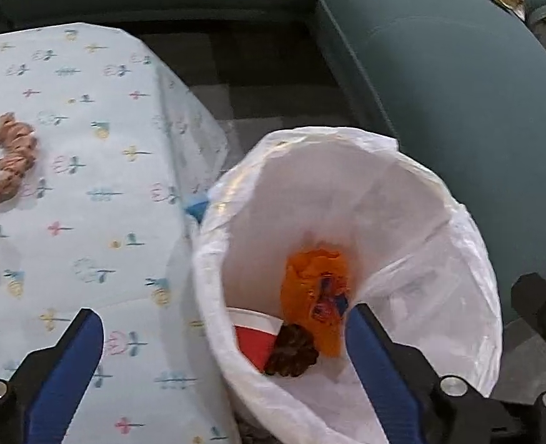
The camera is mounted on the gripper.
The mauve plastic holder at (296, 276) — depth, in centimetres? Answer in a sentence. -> I can't answer that: there isn't a mauve plastic holder in the photo.
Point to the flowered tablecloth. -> (94, 237)
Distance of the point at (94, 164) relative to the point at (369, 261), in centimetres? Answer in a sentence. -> The estimated distance from the point at (94, 164) to the point at (369, 261) is 29.5 cm.
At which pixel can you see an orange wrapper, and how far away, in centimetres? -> (314, 281), 43.6 cm
